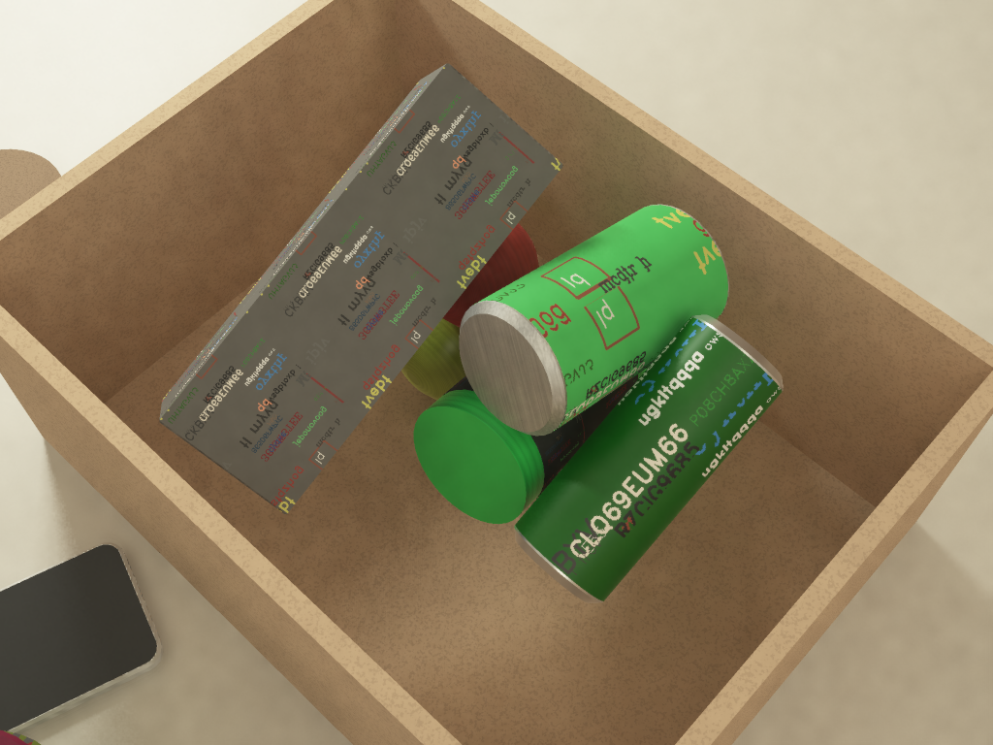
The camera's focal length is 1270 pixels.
If you measured from the camera, how much farther would point <435, 685> be than the box at <359, 288>?
(1) 4.9 cm
(2) 9.3 cm
(2)
So how far is the can at <648, 458> from the box at <359, 288>?
(1) 21.5 cm
(2) 14.8 cm
(3) 10.3 cm
(4) 7.1 cm
(2)
How far is the can at <648, 458> from where the picture was taken?
(1) 55.5 cm
(2) 32.1 cm
(3) 18.6 cm
(4) 10.7 cm
(1)
Please determine how far apart point <88, 688> and point <536, 713> are.
(1) 23.1 cm
(2) 45.2 cm
(3) 11.8 cm
(4) 88.5 cm
(1)
What's the z-distance of point <14, 274> from the camera?
(1) 62.0 cm
(2) 38.0 cm
(1)
What is the distance between the camera and point <392, 96>?
(1) 140.8 cm
(2) 77.9 cm
(2)
Say the depth of point <524, 723>.
(1) 65.2 cm
(2) 119.0 cm
(1)
How far apart, point to point, are point <435, 685> and point <14, 274>?
(1) 15.6 cm
(2) 29.6 cm
(3) 8.3 cm
(4) 55.9 cm
(2)
